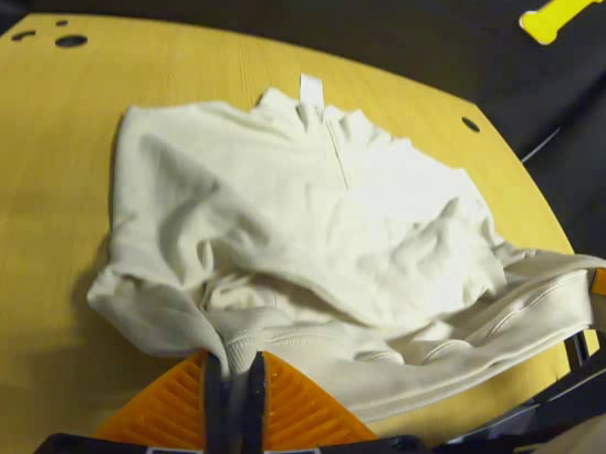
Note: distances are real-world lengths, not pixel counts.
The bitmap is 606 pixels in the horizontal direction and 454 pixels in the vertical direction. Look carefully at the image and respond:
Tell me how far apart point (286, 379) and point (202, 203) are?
0.19m

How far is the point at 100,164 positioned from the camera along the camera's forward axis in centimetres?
30.3

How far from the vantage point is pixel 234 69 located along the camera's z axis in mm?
488

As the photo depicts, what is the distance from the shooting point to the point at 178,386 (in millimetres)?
104

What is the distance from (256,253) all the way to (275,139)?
209 millimetres

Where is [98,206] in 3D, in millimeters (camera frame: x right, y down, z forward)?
(-181, -20, 279)

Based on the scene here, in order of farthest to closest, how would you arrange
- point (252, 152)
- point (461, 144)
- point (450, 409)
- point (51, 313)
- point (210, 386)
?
point (461, 144) → point (252, 152) → point (450, 409) → point (51, 313) → point (210, 386)

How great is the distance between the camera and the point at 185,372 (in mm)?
114

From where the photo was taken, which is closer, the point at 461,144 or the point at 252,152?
the point at 252,152

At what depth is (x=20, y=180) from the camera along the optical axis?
255 mm

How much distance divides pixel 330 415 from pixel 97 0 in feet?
2.25

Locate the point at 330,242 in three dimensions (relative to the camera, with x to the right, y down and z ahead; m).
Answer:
(0.026, 0.016, 0.330)

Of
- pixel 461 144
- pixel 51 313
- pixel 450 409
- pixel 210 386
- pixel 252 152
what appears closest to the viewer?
pixel 210 386

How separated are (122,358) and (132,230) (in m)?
0.12

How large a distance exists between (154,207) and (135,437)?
244 millimetres

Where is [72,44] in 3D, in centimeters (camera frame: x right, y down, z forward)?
(-34.2, -32.0, 38.9)

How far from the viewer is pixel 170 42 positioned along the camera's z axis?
0.47m

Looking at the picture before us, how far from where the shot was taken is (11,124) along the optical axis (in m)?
0.28

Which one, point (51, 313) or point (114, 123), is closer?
point (51, 313)

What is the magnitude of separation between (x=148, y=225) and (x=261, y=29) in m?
0.48

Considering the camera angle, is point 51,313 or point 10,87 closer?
point 51,313

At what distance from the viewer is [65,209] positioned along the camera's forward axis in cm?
26.2

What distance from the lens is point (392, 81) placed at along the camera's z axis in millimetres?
689
